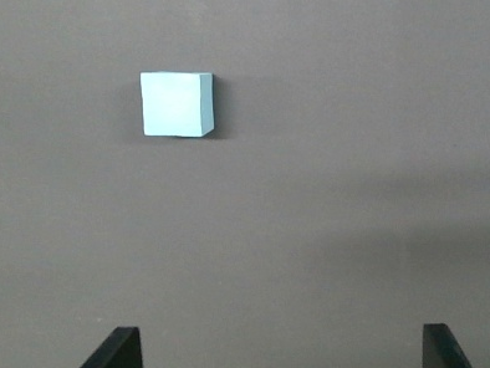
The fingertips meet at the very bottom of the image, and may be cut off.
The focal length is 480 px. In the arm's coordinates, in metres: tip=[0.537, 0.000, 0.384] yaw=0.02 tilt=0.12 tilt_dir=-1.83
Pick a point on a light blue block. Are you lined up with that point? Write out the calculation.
Light blue block: at (177, 100)
Where the gripper would land: (317, 160)
Offset right in the image ~ -0.135 m
Offset up in the image ~ 0.074 m
Image right, in the arm's axes = (cos(yaw), sin(yaw)) = (cos(0.02), sin(0.02)) = (1.000, 0.020)
Image up, in the arm's axes = (-sin(yaw), cos(yaw)) = (-0.020, 1.000)
Move = offset right * image right + offset up * image up = -0.135 * (1.000, 0.020) + 0.074 * (-0.020, 1.000) = (-0.136, 0.071) m
Goal = tip + move = (0.537, 0.000) + (-0.136, 0.071) = (0.401, 0.071) m
Length of the move = sqrt((-0.136)**2 + 0.071**2) = 0.153 m
Lined up (within 0.02 m)? 0.153 >= 0.02, so no
